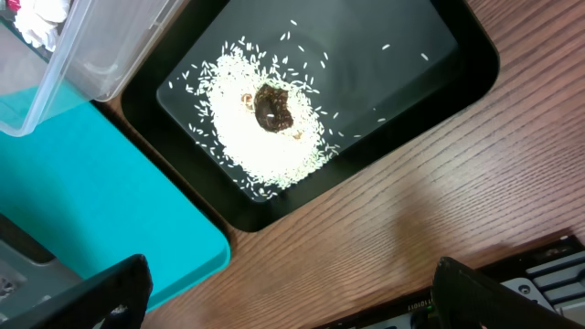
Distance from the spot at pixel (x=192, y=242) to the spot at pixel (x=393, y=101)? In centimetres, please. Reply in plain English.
Between the spot at pixel (x=393, y=101) and the spot at pixel (x=192, y=242), the distance is 31.0 cm.
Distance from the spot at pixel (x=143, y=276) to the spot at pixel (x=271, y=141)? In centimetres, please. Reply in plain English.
Between the spot at pixel (x=271, y=141) and the spot at pixel (x=143, y=276), the distance is 21.4 cm.
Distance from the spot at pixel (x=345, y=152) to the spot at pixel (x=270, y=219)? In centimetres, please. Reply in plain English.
Between the spot at pixel (x=270, y=219) and the spot at pixel (x=345, y=152), the distance is 10.8 cm.
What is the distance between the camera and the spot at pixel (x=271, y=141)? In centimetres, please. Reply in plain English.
The camera is separated from the spot at pixel (x=271, y=141) by 29.7 cm.
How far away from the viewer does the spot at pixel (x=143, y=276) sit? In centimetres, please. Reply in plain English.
The spot at pixel (x=143, y=276) appears at a camera distance of 9.2 cm.
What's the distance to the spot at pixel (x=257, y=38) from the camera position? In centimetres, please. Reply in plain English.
The spot at pixel (x=257, y=38) lies at roughly 25.5 cm from the camera.
